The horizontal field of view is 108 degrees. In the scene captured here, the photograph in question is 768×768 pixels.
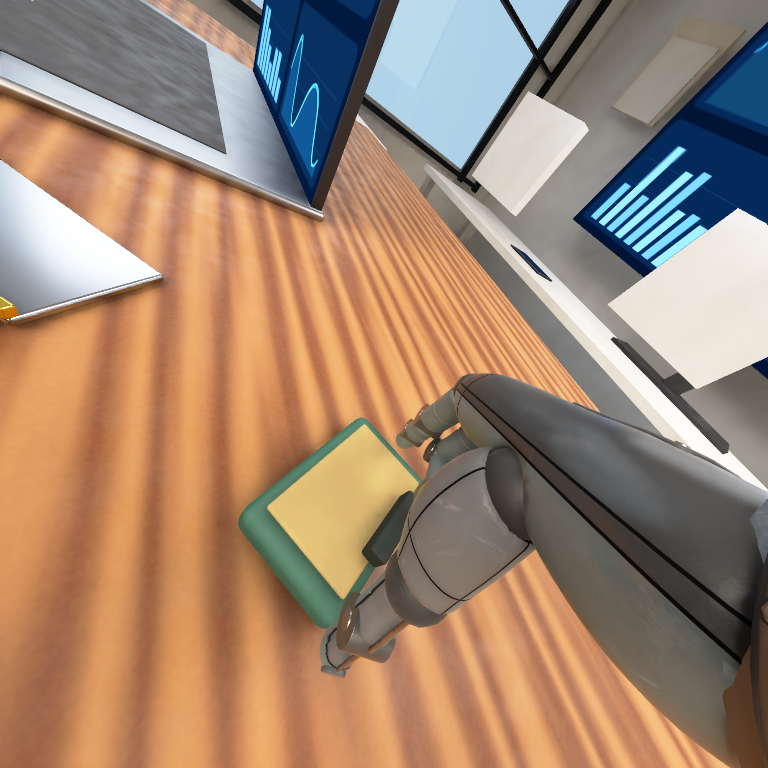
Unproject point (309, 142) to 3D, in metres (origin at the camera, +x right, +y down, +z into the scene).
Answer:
(-0.137, -0.445, 0.505)

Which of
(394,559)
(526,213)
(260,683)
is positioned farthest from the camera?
(526,213)

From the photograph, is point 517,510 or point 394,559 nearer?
point 517,510

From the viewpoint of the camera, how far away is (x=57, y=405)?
0.17 meters

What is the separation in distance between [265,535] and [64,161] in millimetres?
435

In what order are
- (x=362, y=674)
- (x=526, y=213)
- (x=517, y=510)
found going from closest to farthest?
(x=517, y=510), (x=362, y=674), (x=526, y=213)

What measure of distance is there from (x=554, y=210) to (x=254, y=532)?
13.570 feet

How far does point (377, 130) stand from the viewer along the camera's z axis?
2.78 m

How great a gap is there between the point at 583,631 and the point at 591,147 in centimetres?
422.3

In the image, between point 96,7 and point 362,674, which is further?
point 96,7

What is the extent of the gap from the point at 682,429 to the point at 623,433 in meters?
1.88

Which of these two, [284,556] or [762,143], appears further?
[762,143]

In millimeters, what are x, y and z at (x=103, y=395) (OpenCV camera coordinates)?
(-190, 8, 186)

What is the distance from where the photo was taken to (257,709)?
14.1 cm

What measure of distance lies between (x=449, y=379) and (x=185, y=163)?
1.610ft

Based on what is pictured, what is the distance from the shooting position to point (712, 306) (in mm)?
1082

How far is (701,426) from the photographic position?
61.44 inches

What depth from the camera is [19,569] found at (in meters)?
0.13

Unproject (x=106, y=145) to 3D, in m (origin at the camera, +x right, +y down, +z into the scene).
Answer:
(-0.340, -0.292, 0.336)

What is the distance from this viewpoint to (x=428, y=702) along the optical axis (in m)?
0.18

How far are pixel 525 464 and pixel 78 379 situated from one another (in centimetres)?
26.8

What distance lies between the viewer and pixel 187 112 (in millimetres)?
457

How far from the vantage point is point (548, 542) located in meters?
0.06
